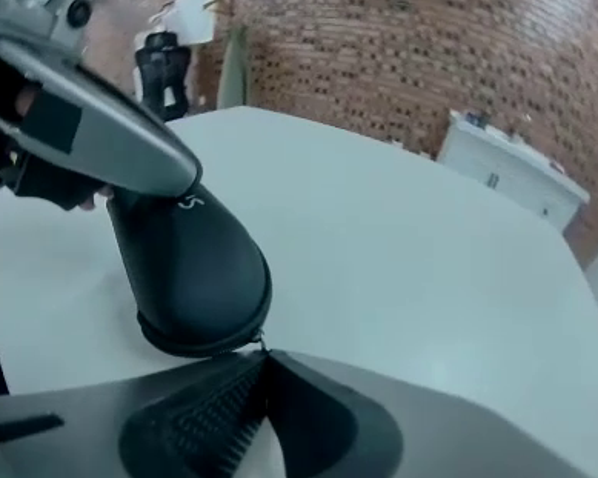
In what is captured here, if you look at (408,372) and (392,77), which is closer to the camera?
(408,372)

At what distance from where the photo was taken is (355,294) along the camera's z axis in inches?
6.48

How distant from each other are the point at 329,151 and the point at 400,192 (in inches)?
5.32

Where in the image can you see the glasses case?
(188, 268)

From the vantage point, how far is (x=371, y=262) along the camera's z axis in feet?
0.633

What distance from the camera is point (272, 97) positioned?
2.035 meters

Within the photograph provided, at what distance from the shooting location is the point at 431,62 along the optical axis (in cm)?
133.9

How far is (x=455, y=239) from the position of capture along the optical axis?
24.1cm

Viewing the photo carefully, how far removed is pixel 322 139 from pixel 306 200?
0.214 metres

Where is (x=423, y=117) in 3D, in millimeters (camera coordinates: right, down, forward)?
(962, -906, 1580)

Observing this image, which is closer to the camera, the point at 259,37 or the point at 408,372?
the point at 408,372

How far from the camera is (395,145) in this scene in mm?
1797

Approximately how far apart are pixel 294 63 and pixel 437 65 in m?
1.151

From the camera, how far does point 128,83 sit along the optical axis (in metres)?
2.766

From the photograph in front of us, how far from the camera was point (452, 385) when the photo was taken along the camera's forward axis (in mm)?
121

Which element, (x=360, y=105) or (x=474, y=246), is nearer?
(x=474, y=246)

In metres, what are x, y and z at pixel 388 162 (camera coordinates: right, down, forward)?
(0.147, -0.124, 0.366)

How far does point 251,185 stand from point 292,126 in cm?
25.2
